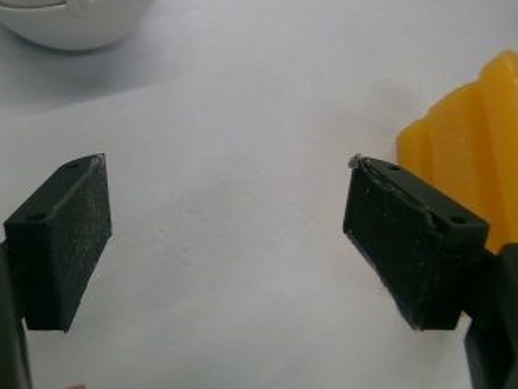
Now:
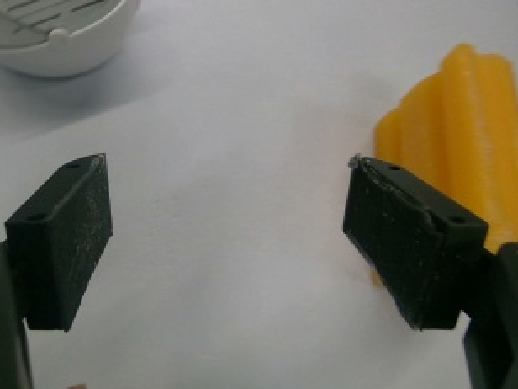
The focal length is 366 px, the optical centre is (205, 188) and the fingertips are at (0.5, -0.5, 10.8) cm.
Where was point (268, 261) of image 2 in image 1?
[285, 264]
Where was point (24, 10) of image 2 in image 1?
out of view
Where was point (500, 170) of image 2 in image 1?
out of view
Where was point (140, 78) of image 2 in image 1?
[155, 63]
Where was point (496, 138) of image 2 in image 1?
out of view
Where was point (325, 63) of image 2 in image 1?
[347, 68]
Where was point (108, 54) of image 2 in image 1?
[122, 34]
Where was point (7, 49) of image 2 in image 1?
[17, 8]
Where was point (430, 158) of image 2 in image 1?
[471, 167]
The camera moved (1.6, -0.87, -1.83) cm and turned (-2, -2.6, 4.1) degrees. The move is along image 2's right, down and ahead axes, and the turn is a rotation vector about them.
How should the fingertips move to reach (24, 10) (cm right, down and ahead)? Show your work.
Same point in image 1: out of view, so can't triangulate
Estimated depth ≈ 18.9 cm
Right of the camera = (x - centre x) · depth / focal length = (24 - 205) · 18.9 / 366 = -9.3 cm
Down from the camera = (y - centre y) · depth / focal length = (10 - 188) · 18.9 / 366 = -9.2 cm
Offset = (right, down, depth) - fingertips = (-9.3, -9.2, 18.9) - (0.5, -0.5, 10.8) = (-9.8, -8.7, 8.1) cm
Would closing now pinch that exact spot? no
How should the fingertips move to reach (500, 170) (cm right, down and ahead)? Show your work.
Same point in image 1: out of view, so can't triangulate
Estimated depth ≈ 14.0 cm
Right of the camera = (x - centre x) · depth / focal length = (500 - 205) · 14.0 / 366 = 11.3 cm
Down from the camera = (y - centre y) · depth / focal length = (170 - 188) · 14.0 / 366 = -0.7 cm
Offset = (right, down, depth) - fingertips = (11.3, -0.7, 14.0) - (0.5, -0.5, 10.8) = (10.8, -0.2, 3.2) cm
Would closing now pinch that exact spot? no
